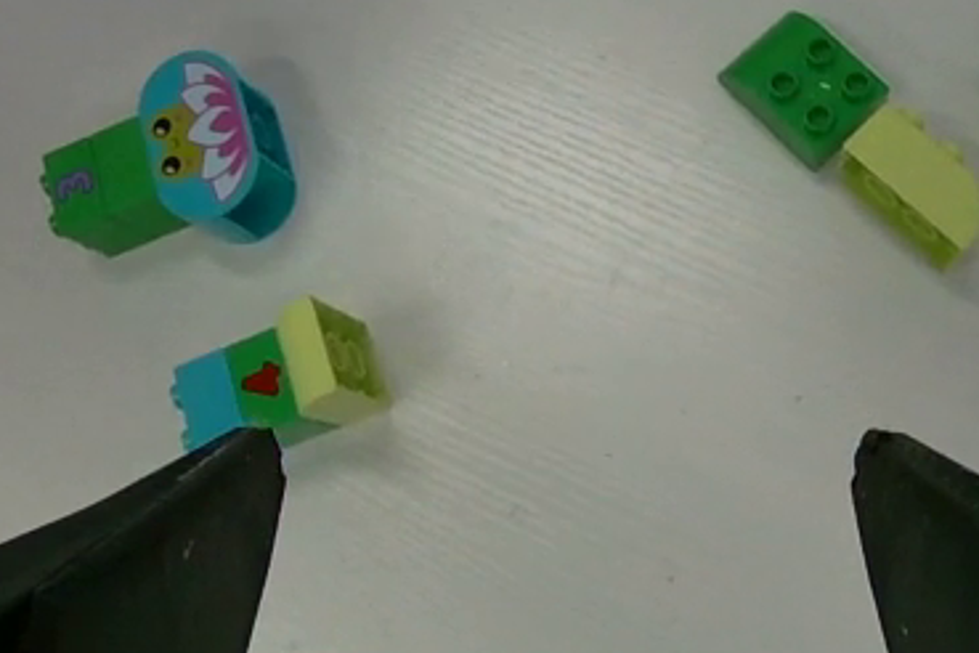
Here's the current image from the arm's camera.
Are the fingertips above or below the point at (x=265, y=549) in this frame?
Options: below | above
above
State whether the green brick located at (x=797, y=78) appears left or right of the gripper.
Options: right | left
right
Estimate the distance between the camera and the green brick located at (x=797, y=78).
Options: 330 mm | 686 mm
330 mm
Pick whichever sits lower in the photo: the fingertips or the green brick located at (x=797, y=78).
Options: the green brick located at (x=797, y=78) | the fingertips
the fingertips
